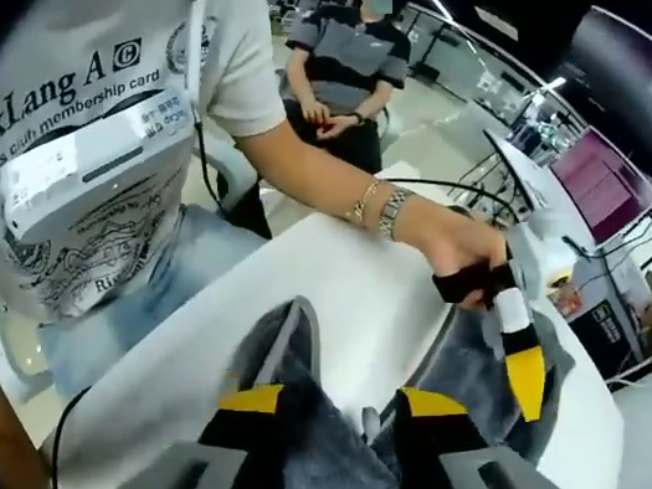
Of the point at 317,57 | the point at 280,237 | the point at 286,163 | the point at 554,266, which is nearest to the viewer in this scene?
the point at 554,266

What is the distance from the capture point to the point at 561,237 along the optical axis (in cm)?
16.6

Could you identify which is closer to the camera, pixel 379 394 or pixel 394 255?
pixel 379 394

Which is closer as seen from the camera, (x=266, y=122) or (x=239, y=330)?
(x=239, y=330)

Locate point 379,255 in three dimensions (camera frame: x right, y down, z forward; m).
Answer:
(0.063, 0.012, 0.308)

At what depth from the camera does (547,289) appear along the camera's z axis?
164mm

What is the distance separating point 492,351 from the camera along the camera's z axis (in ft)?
0.850

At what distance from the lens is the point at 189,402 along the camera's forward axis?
6.05 inches

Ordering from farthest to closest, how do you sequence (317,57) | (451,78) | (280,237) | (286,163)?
(451,78)
(317,57)
(286,163)
(280,237)

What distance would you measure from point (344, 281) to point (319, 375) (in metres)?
0.103

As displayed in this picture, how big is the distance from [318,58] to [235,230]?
28.10 inches

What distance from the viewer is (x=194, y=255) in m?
0.398

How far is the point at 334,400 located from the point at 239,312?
0.111 meters

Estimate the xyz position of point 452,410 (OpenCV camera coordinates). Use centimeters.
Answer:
(4.6, 6.1, 7.5)

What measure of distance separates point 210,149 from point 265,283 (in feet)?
1.160

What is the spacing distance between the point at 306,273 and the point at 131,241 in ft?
0.719

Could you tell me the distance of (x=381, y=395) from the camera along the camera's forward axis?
203 mm

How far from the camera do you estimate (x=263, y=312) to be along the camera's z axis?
222mm

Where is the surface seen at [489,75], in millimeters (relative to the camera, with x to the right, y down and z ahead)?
(3589, -3985, 4169)

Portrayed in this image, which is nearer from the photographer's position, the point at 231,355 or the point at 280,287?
the point at 231,355

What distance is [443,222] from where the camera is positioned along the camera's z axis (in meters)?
0.238

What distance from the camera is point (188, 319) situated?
0.640 feet

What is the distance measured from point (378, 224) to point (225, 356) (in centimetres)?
20.0
